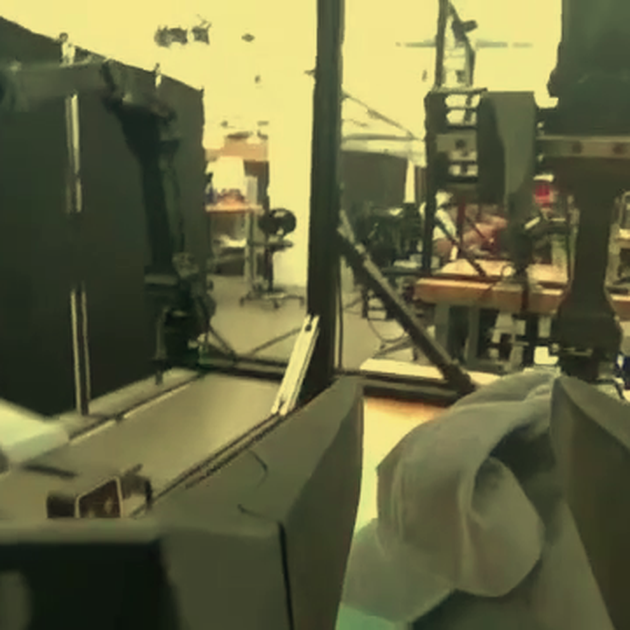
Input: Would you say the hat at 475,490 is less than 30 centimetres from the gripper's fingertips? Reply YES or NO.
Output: YES.
